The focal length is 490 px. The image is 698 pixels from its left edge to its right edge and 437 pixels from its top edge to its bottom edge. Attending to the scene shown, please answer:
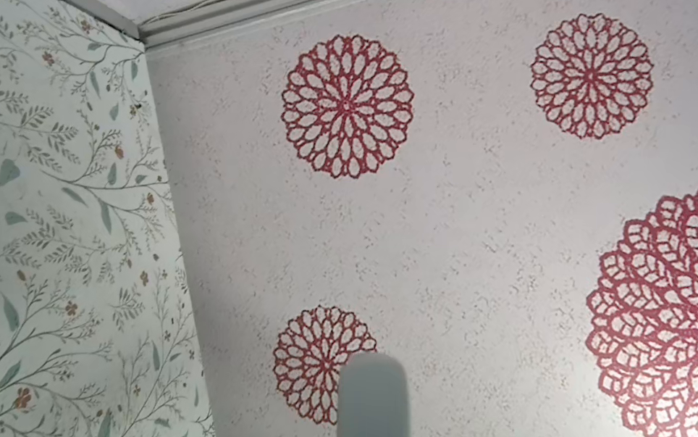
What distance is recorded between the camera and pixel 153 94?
797mm

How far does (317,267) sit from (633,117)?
514mm

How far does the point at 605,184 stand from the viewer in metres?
0.686

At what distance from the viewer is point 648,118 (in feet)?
2.206

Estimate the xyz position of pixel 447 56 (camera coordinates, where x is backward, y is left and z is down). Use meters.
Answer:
(-0.720, -0.149, -0.231)

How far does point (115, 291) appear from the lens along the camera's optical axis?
559 millimetres

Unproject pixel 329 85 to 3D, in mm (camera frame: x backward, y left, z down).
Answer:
(-752, 30, -194)

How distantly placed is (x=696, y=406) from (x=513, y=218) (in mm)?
359

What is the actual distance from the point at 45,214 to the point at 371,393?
501 mm

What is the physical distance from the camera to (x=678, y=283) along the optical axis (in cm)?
67.4

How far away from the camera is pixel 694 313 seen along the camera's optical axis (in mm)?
672

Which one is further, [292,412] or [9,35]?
[292,412]

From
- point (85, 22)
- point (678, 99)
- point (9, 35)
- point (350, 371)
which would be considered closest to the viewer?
point (350, 371)

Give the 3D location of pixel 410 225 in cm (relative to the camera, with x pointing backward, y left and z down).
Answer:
(-73.7, -9.5, 0.9)

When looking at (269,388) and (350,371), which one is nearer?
(350,371)

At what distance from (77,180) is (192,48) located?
33.3cm

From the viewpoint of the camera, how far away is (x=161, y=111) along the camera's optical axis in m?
0.796

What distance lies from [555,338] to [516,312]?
0.216 ft

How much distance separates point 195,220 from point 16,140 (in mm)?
341

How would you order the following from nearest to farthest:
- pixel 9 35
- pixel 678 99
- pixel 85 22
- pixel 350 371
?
1. pixel 350 371
2. pixel 9 35
3. pixel 85 22
4. pixel 678 99

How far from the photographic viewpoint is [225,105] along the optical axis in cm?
78.0

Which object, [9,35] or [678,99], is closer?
[9,35]

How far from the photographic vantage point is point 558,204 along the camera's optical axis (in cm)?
69.9
